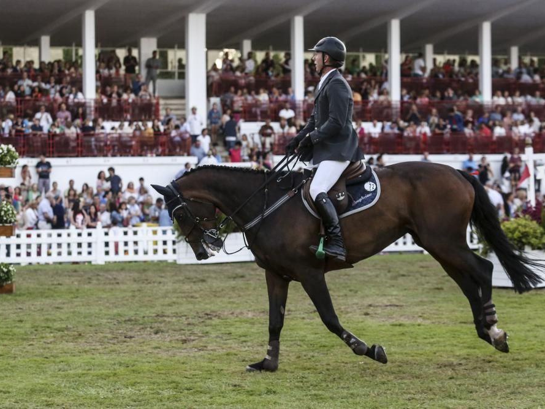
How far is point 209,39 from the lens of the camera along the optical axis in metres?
40.4

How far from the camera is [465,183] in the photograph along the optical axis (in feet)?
30.8

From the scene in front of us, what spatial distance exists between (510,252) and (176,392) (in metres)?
3.73

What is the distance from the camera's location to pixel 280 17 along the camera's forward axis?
35.0m

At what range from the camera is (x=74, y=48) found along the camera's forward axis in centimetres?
4016

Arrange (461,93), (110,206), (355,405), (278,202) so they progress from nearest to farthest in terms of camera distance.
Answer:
(355,405) < (278,202) < (110,206) < (461,93)

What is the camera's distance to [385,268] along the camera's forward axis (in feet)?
63.3

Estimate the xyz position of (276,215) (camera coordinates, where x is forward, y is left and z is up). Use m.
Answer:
(8.98, -0.04, -0.10)

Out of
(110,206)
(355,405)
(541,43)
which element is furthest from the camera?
(541,43)

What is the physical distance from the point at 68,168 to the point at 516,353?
1991cm

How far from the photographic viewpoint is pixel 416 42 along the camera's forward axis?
4287 centimetres

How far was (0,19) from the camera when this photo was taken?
33884mm

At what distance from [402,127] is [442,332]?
21.5 meters

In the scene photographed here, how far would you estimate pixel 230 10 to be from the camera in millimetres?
33595

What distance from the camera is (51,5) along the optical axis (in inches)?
1235

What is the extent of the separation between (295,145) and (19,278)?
1042 cm

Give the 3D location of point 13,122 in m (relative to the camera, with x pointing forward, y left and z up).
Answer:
(27.79, 7.29, 2.31)

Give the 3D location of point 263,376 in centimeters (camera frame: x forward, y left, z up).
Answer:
(863, 8, -150)

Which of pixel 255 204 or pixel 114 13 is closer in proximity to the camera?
pixel 255 204

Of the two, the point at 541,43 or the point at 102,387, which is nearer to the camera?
the point at 102,387

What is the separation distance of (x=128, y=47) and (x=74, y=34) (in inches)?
87.6

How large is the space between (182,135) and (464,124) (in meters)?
10.4

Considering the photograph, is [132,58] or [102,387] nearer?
[102,387]
